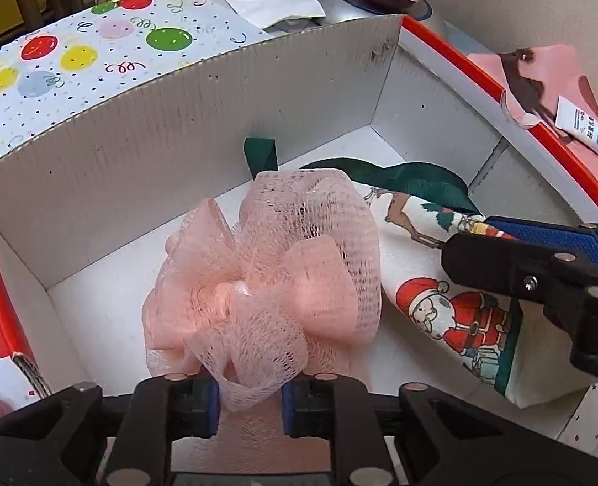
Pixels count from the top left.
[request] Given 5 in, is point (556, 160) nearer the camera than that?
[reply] no
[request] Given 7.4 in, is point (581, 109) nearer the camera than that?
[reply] no
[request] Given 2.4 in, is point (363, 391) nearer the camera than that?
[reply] no
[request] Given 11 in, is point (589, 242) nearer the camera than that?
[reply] yes
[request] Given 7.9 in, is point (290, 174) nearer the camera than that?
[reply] yes
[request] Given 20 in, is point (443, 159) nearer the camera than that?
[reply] yes
